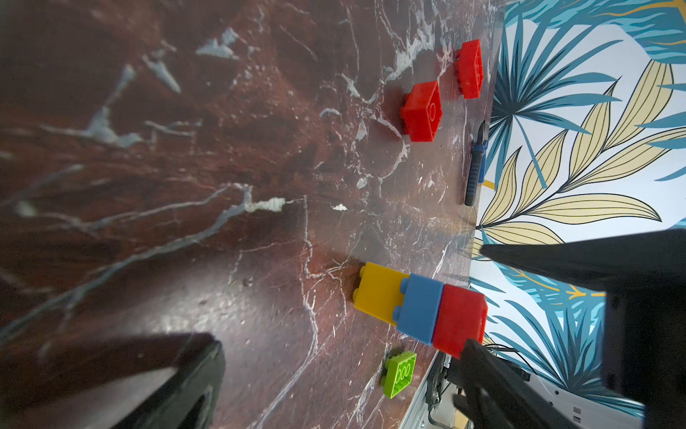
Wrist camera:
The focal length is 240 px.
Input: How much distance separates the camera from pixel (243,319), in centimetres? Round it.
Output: Pixel (243,319) sits about 10 cm away.
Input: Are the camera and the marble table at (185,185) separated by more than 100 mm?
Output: no
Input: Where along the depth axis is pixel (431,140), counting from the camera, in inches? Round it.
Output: That's 8 in.
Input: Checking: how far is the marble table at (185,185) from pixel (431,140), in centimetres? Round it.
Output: Just about 18 cm.
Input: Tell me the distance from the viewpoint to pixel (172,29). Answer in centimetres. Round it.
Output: It's 7 cm away.
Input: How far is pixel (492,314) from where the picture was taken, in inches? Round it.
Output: Roughly 29 in.
